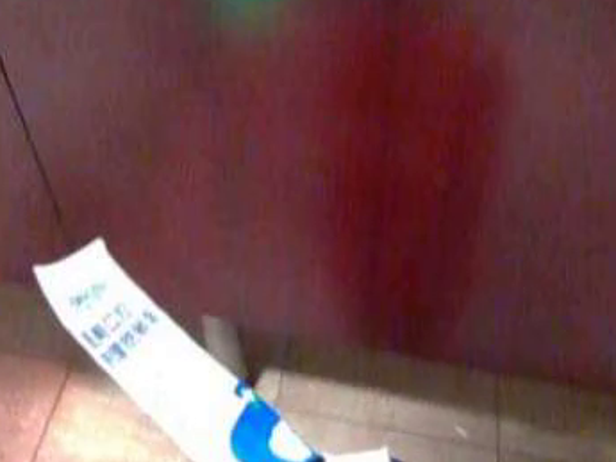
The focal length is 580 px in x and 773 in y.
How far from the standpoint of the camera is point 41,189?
549 millimetres

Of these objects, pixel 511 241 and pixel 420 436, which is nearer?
pixel 511 241

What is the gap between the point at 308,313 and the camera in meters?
0.577

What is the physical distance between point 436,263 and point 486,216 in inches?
2.31

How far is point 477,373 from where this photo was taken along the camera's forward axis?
780 mm

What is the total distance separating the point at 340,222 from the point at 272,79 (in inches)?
4.55

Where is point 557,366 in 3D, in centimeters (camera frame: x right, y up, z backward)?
(24.6, -10.0, -55.4)

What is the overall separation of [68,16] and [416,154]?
0.869 feet

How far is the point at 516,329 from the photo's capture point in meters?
0.532

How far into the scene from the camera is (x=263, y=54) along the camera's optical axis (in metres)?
0.419

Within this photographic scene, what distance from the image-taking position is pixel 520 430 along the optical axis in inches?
28.91

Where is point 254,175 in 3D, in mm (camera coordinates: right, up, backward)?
(-44, 34, -489)

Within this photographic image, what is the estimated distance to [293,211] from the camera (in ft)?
1.652

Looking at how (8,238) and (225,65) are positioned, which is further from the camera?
(8,238)

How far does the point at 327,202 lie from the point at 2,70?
0.272 m

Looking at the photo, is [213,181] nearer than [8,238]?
Yes

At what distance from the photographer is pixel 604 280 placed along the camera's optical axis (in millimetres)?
478
